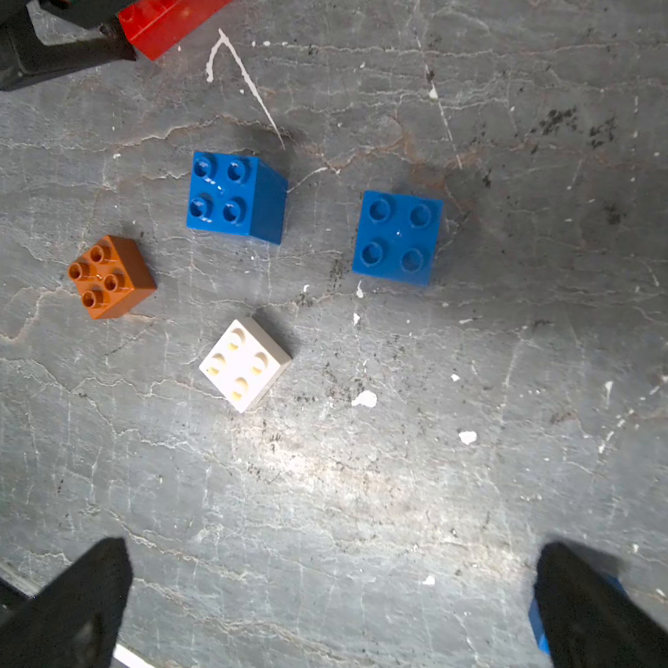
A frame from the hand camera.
Question: Which sideways direction, as seen in the image, moves the gripper toward the white square brick at [245, 361]?
Answer: left

Question: Suppose the blue lego brick at [237, 188] doesn't move. Would the gripper need to move left to come in line with it? Reply YES or NO.
Answer: YES

Question: To put the blue lego brick at [237, 188] at the white square brick at [245, 361], which way in the frame must it move? Answer with up or down.
Answer: down

